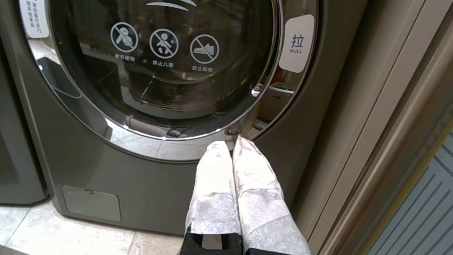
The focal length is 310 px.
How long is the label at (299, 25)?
My estimate is 9.6 cm.
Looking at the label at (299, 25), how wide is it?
That'd be about 5.2 cm.
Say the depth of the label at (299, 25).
About 54.6 cm.
